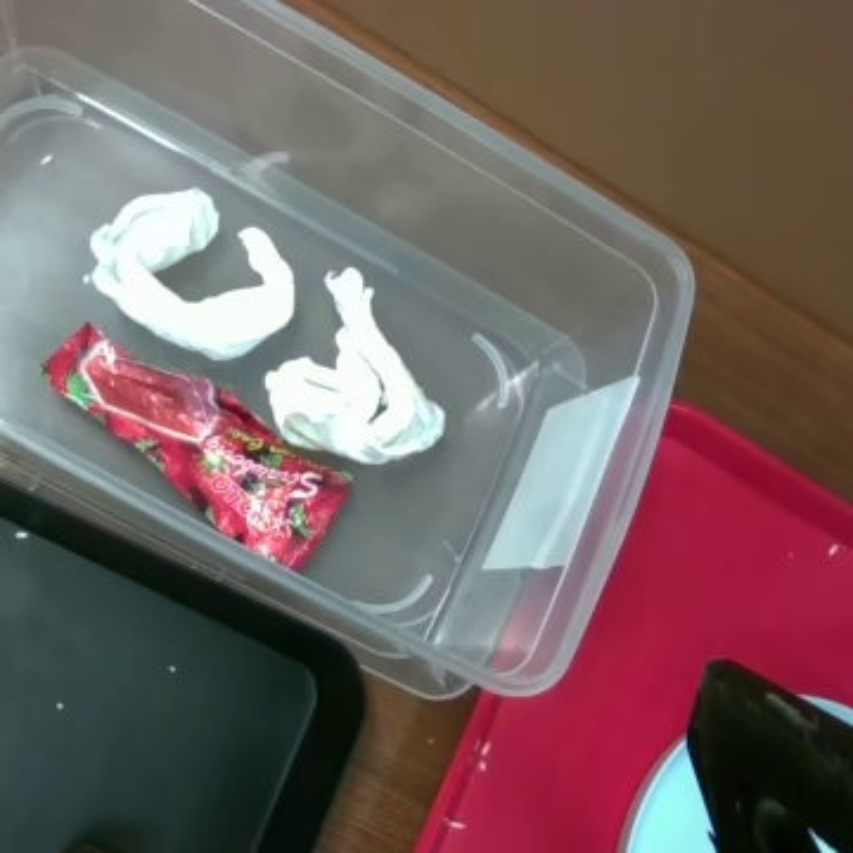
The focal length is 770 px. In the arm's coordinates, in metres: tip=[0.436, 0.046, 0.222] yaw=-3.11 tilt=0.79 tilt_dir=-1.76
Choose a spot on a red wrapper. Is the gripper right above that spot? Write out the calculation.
Red wrapper: pixel (261, 489)
Spot straight below the gripper: (190, 682)
Error right in the picture ≈ 0.023 m
Error up in the picture ≈ 0.077 m
Picture right, in the arm's axes = (cos(yaw), sin(yaw)) = (cos(-3.11), sin(-3.11)) = (-1.000, -0.032)
Picture up, in the arm's axes = (-sin(yaw), cos(yaw)) = (0.032, -1.000)
Move = error right · picture right + error up · picture up = 0.023 · (-1.000, -0.032) + 0.077 · (0.032, -1.000) = (-0.021, -0.078) m
Goal = tip + move = (0.436, 0.046) + (-0.021, -0.078) = (0.415, -0.032) m
Distance to move = √((-0.021)² + (-0.078)²) = 0.081 m
Lined up (within 0.02 m)? 0.081 ≥ 0.02, so no
